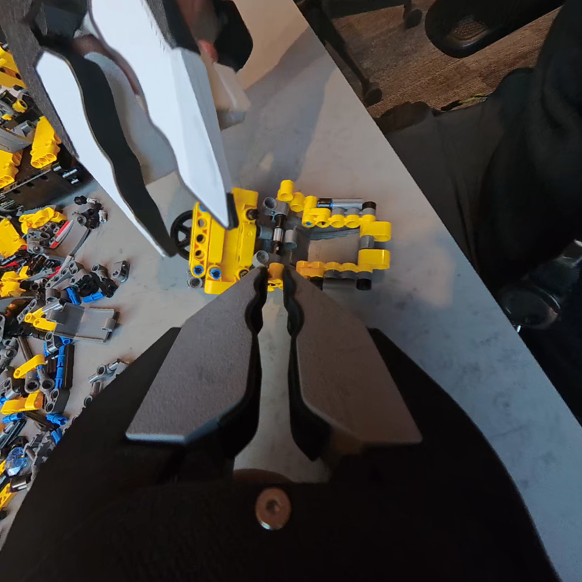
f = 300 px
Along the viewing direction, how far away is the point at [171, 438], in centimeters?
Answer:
6.2 centimeters.
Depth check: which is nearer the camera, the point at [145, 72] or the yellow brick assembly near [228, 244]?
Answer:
The point at [145, 72].
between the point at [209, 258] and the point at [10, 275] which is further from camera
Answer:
The point at [10, 275].
